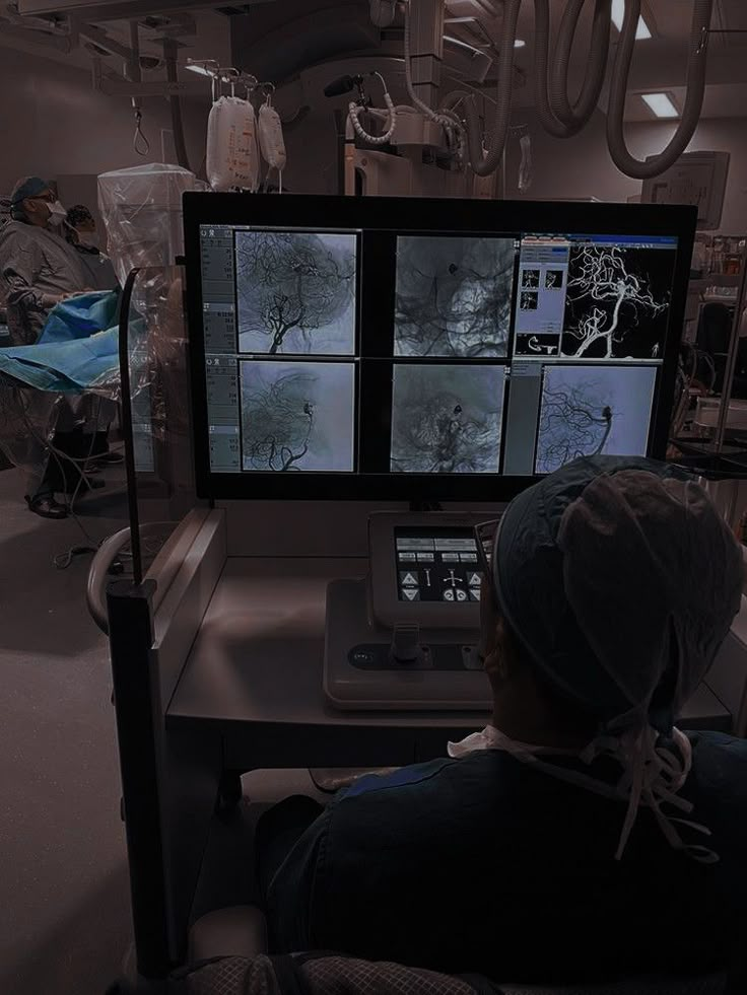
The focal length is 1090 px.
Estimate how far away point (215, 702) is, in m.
2.149
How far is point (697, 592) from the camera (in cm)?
154.7
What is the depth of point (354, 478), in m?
2.547
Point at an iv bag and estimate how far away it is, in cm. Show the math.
Pixel: (232, 145)
Edges: (230, 96), (232, 187)
Apparent size = sqrt((232 - 230)^2 + (187 - 96)^2) = 91 px
Actual size: about 30.0 cm
Distance from the camera = focal length * actual size / apparent size = 1090 * 30.0 / 91 = 359.3 cm
